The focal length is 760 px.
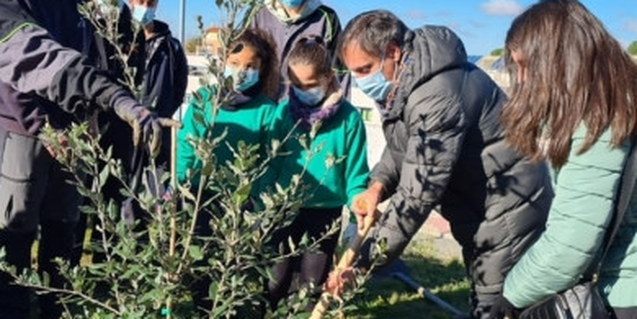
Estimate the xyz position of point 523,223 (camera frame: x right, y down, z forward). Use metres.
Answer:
(0.86, 0.27, 3.26)

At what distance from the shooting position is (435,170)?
9.60 ft

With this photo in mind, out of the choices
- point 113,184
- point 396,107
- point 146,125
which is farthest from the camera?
point 113,184

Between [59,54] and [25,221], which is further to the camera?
[25,221]

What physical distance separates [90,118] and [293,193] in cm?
90

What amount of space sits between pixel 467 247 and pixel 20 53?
2092 mm

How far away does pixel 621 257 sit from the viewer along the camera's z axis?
2383 mm

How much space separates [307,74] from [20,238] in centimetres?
161

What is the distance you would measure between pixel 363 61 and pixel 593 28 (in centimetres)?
101

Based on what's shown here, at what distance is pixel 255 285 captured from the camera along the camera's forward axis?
2.66m

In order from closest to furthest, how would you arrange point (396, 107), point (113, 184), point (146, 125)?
point (146, 125)
point (396, 107)
point (113, 184)

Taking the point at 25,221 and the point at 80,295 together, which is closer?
the point at 80,295

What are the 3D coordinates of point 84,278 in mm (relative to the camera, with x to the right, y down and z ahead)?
(-698, 355, 2222)

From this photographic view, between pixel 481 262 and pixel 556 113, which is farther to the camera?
pixel 481 262

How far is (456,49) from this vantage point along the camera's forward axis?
3008 millimetres

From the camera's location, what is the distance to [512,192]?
3.22 metres

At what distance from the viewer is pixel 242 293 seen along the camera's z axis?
2225mm

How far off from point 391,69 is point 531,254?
1.02 meters

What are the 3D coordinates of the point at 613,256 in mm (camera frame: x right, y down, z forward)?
(908, 298, 2399)

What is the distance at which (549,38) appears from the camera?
231 centimetres

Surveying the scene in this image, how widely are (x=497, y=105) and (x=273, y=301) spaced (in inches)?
60.9

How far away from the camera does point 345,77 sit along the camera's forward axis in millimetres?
4272

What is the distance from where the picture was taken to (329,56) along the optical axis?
12.4 feet
